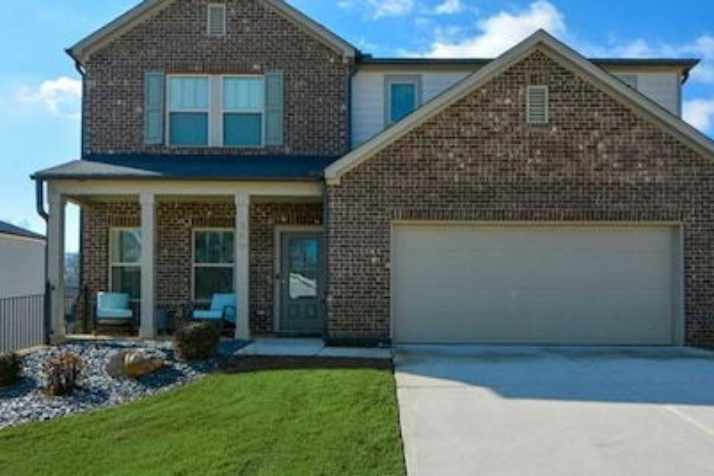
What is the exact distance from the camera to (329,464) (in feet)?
18.9

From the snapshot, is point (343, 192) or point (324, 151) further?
point (324, 151)

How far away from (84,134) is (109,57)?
177 centimetres

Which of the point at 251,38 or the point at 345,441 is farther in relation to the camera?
the point at 251,38

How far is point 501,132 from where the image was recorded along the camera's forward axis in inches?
473

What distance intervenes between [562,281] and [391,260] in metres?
3.16

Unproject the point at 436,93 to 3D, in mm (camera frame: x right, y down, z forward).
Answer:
(1770, -3241, 15008)

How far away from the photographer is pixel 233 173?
12.8m

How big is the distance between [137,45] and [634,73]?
1115 centimetres

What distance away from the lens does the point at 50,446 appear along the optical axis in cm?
679

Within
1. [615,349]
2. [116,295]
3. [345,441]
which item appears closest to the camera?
[345,441]

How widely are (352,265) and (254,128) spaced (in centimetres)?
442

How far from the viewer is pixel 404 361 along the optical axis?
10.3m

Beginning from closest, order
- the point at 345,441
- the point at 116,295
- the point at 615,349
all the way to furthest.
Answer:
the point at 345,441 → the point at 615,349 → the point at 116,295

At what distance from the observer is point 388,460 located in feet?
19.2

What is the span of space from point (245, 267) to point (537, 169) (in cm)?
562

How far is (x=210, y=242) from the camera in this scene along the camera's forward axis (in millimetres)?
14600

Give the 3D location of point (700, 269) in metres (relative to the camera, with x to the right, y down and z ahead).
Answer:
(6.16, 0.56, 11.87)

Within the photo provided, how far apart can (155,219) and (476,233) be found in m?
6.28

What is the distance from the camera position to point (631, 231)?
1213cm

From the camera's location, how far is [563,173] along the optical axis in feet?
39.3

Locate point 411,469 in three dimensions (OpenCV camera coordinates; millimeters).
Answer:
(468, 2005, 5707)

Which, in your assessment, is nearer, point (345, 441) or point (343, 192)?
point (345, 441)
